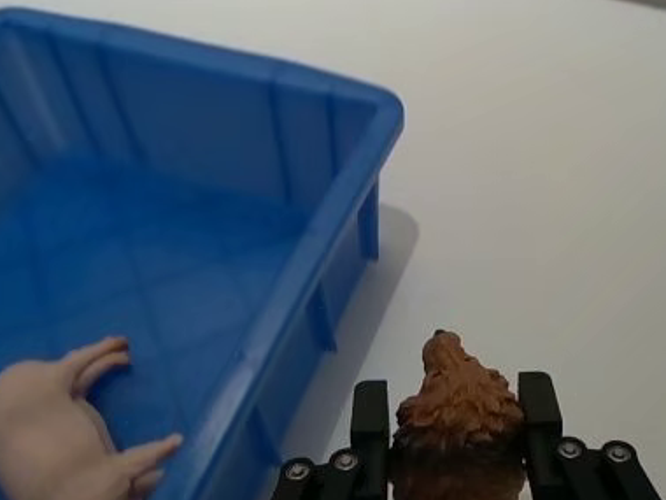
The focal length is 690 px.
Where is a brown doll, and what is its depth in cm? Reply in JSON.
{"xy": [458, 474], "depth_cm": 15.8}
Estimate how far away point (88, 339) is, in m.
0.258
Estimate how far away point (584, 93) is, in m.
0.376
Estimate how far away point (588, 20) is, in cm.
42.6
